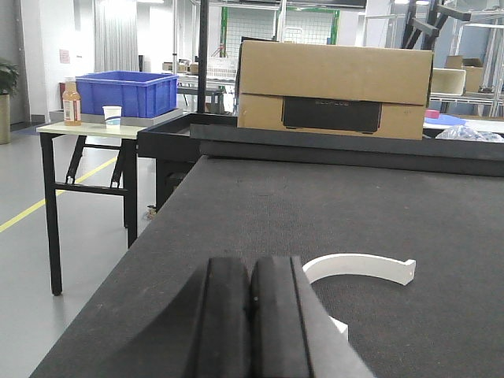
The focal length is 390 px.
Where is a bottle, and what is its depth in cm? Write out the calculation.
Pixel: (71, 96)
Opposite edges: (71, 77), (71, 125)
Size in pixels = 125 - 77 = 48 px
Real size ≈ 18.3 cm
Distance = focal length × real size / size in pixels = 390 × 18.3 / 48 = 148.7 cm
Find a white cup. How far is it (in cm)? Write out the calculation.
Pixel: (113, 112)
Opposite edges: (112, 105), (112, 127)
Size in pixels = 127 - 105 = 22 px
Real size ≈ 8.3 cm
Distance = focal length × real size / size in pixels = 390 × 8.3 / 22 = 147.1 cm
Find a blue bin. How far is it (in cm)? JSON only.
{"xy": [146, 94], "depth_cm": 153.6}
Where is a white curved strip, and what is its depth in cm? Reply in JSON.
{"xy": [339, 264], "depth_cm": 46.3}
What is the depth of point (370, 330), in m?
0.364
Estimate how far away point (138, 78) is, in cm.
189.2
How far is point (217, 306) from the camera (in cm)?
8.6
